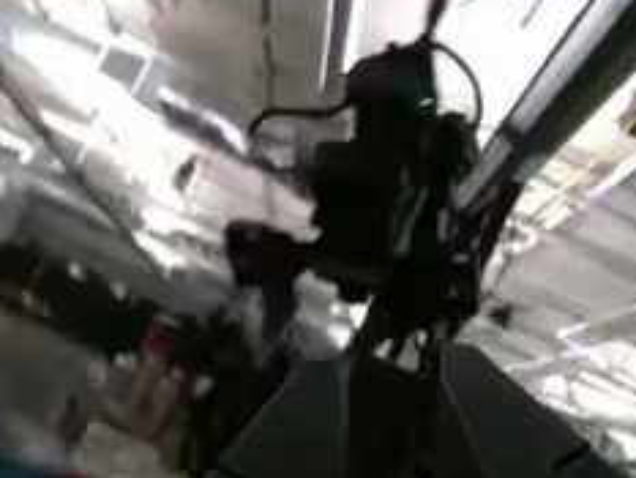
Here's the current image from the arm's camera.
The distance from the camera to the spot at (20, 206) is 18.6 ft.
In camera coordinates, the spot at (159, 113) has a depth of 19.2 ft.
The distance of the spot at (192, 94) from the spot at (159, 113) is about 0.8 ft.
